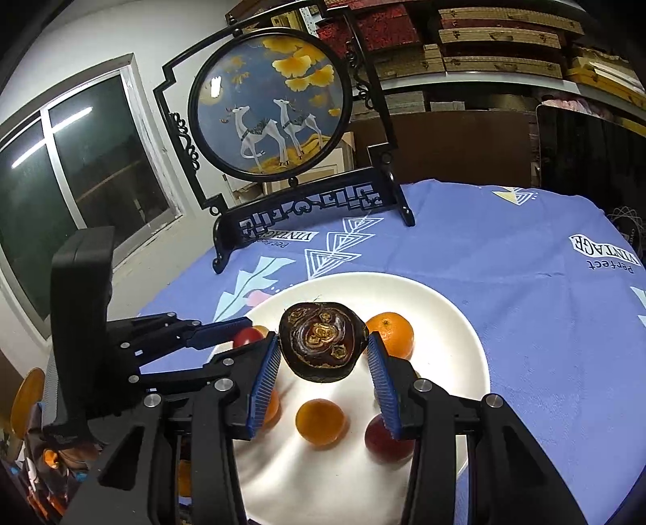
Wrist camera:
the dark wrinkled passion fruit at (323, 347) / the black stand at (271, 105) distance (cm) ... 42
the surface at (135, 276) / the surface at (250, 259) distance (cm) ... 101
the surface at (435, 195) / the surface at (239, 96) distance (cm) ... 43
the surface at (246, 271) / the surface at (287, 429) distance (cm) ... 30
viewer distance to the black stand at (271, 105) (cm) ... 36
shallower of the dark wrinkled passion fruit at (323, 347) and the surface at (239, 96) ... dark wrinkled passion fruit at (323, 347)
